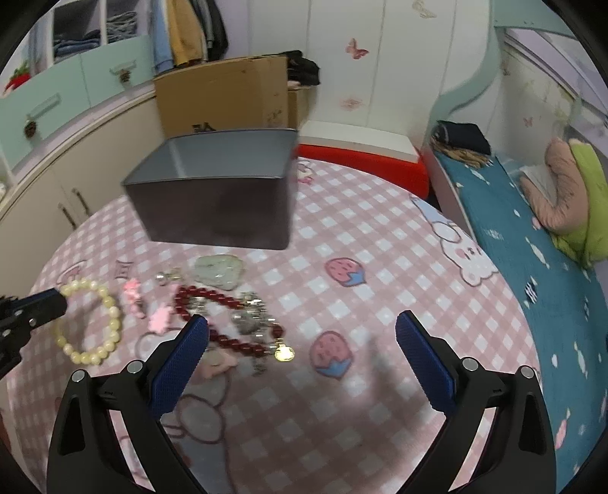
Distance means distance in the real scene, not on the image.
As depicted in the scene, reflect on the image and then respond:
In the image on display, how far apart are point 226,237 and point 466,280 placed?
213mm

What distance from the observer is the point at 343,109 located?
1.213m

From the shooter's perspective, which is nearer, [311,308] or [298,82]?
[311,308]

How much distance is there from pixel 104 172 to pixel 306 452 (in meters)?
0.885

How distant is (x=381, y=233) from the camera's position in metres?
0.206

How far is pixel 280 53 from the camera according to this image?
0.799 metres

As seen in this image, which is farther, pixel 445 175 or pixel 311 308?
pixel 445 175

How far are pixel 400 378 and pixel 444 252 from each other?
12.9cm

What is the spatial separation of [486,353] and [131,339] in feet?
0.890

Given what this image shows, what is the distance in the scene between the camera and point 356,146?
3.546ft

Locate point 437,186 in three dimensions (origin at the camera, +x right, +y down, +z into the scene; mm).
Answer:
(701, -338, 1010)

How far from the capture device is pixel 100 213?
23.1 cm

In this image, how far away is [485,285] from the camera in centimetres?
16.6

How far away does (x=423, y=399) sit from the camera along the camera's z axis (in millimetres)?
113

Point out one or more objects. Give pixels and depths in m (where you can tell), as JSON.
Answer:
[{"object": "pale green jade pendant", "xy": [219, 270], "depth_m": 0.169}, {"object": "teal sheet", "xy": [540, 243]}, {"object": "gold coin charm", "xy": [284, 353], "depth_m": 0.137}]

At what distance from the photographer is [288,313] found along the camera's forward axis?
156mm

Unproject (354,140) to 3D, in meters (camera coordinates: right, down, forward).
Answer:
(0.283, -0.580, 1.090)

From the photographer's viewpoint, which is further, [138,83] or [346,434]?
[138,83]
